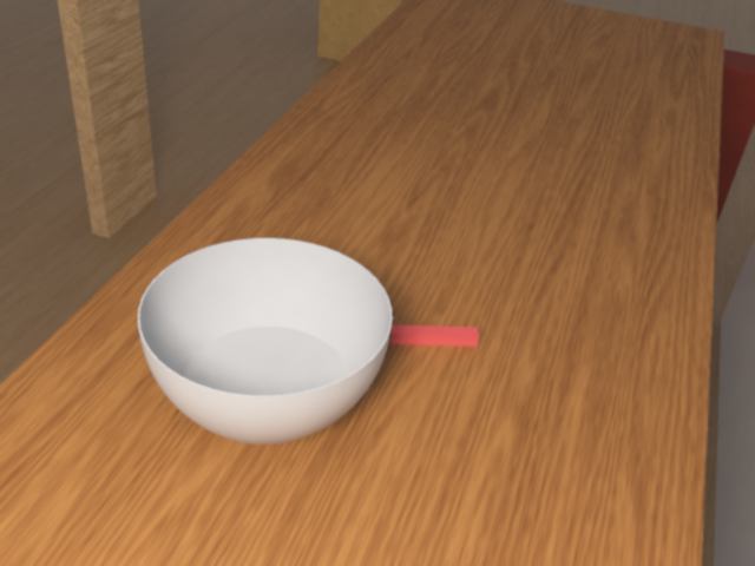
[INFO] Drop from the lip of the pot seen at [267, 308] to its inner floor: 0.09 metres
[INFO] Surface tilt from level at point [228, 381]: 0°
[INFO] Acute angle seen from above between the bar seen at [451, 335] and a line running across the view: 3°
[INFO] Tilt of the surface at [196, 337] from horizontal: 55°
